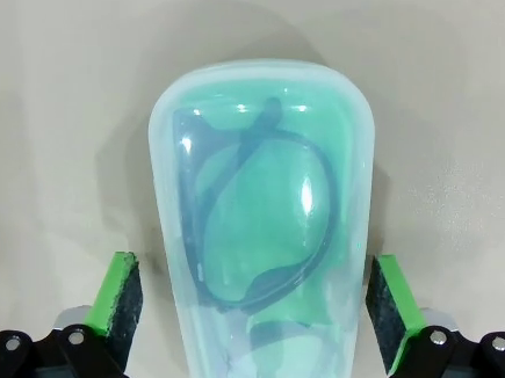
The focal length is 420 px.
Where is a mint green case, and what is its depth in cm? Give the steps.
Position in the image: (262, 244)
Edge pixels: (162, 232), (367, 237)
Apparent size = √((367 - 162)² + (237 - 232)²) = 205 px
Actual size ≈ 6.1 cm
Distance = focal length · actual size / apparent size = 420 · 6.1 / 205 = 12.5 cm
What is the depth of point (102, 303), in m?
0.101
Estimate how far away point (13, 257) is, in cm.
15.6
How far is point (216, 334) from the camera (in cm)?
12.8
